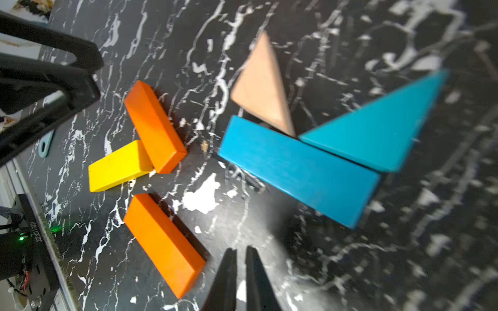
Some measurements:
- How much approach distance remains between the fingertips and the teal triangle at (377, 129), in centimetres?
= 1
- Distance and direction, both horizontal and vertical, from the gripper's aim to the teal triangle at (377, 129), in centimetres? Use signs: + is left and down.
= -6, -6
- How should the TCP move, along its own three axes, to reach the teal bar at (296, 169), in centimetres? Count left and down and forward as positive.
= -3, -4, 2
